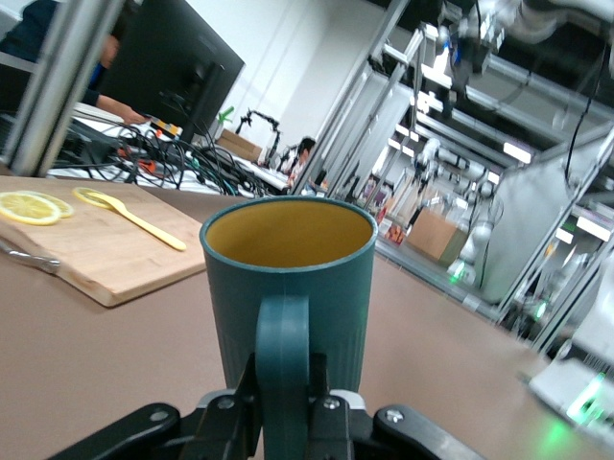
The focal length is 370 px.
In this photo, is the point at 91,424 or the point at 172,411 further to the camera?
the point at 91,424

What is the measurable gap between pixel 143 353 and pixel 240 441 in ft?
0.809

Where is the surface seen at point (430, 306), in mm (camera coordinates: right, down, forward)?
(378, 227, 1166)

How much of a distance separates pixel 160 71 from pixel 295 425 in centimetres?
106.3

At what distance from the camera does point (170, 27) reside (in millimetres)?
928

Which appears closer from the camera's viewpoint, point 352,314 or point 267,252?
point 352,314

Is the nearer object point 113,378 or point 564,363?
point 113,378

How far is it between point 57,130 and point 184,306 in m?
0.296

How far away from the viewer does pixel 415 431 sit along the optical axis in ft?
0.335

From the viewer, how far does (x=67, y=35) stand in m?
0.445

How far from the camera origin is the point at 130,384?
0.274m

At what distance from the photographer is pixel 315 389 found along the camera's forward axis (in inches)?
5.04

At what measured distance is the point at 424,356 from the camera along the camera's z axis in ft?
2.238

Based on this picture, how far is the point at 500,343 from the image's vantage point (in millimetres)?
1189

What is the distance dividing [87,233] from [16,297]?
12.9cm

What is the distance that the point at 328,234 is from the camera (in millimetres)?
192

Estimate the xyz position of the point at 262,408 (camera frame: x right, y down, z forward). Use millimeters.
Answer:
(-16, 59, 125)
